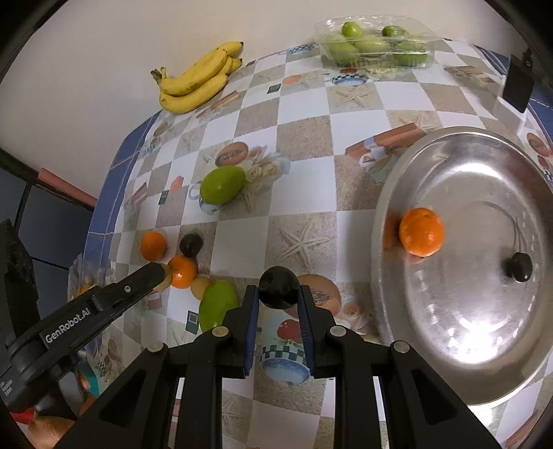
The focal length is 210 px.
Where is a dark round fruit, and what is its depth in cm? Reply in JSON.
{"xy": [190, 244], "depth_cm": 21.5}
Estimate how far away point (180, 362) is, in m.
0.064
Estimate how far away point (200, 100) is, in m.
0.336
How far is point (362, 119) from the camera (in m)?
0.190
